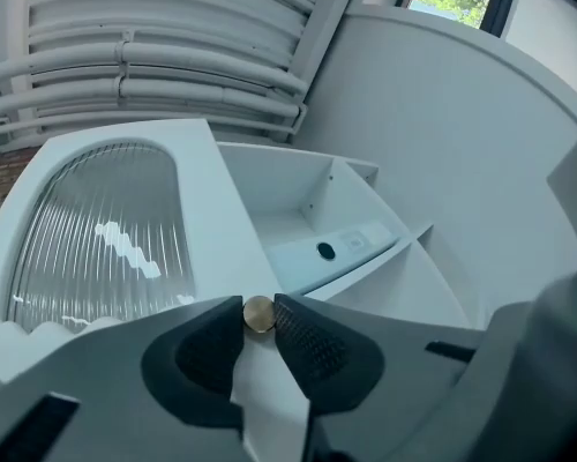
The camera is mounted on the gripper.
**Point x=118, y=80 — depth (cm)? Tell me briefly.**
The range from the camera to point x=118, y=80 is 39.1 cm.

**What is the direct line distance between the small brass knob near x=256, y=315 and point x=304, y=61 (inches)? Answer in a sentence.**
Point x=304, y=61 lies at a distance from the small brass knob near x=256, y=315 of about 62.5 in.

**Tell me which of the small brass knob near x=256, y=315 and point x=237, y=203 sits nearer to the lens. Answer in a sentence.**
Weighing the small brass knob near x=256, y=315 against point x=237, y=203 for camera distance, the nearer is the small brass knob near x=256, y=315.

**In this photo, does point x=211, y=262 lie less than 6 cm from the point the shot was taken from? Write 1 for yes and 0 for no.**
0

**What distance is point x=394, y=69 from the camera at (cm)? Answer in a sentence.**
Relative to the camera, point x=394, y=69 sits at a depth of 66.8 cm.

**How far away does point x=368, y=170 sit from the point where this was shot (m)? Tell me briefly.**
Along the camera's viewing axis, point x=368, y=170 is 0.718 m out.

